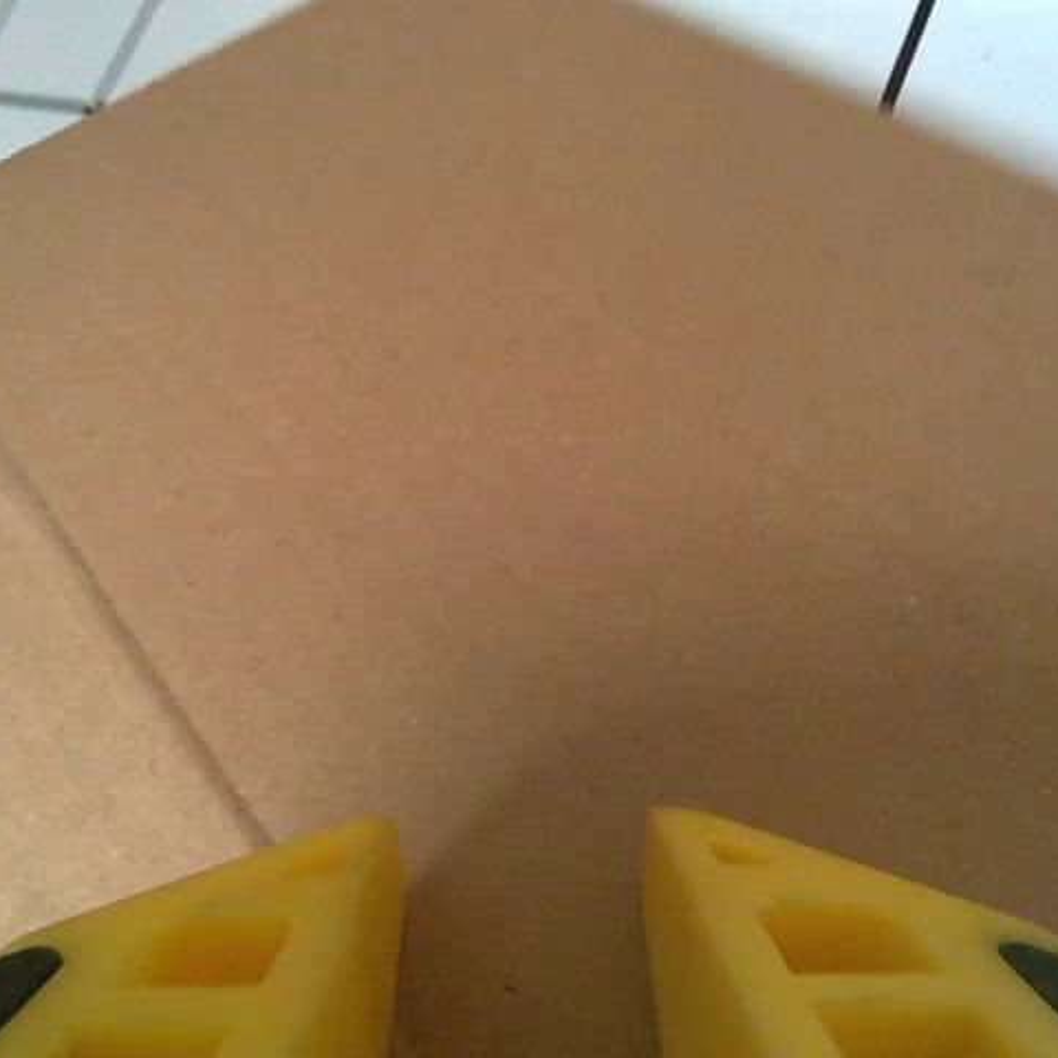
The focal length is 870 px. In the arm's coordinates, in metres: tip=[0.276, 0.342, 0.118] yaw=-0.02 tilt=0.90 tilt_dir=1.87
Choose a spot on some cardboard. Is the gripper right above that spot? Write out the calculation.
Cardboard: at (571, 397)
Spot straight below the gripper: (554, 861)
Error right in the image ≈ 0.002 m
Error up in the image ≈ 0.067 m
Image right, in the arm's axes = (cos(yaw), sin(yaw)) = (cos(-0.02), sin(-0.02)) = (1.000, -0.020)
Image up, in the arm's axes = (-sin(yaw), cos(yaw)) = (0.020, 1.000)
Move = error right · image right + error up · image up = 0.002 · (1.000, -0.020) + 0.067 · (0.020, 1.000) = (0.003, 0.067) m
Goal = tip + move = (0.276, 0.342) + (0.003, 0.067) = (0.279, 0.409) m
Length of the move = √(0.003² + 0.067²) = 0.067 m
Lined up (within 0.02 m)? 0.067 ≥ 0.02, so no
